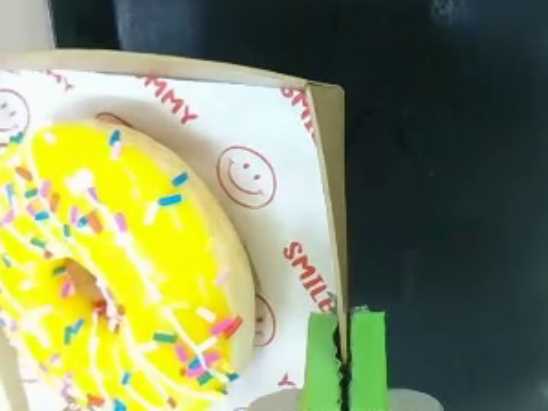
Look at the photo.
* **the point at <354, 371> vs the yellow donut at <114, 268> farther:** the yellow donut at <114, 268>
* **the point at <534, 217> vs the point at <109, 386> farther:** the point at <534, 217>
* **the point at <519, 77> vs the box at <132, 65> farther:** the point at <519, 77>
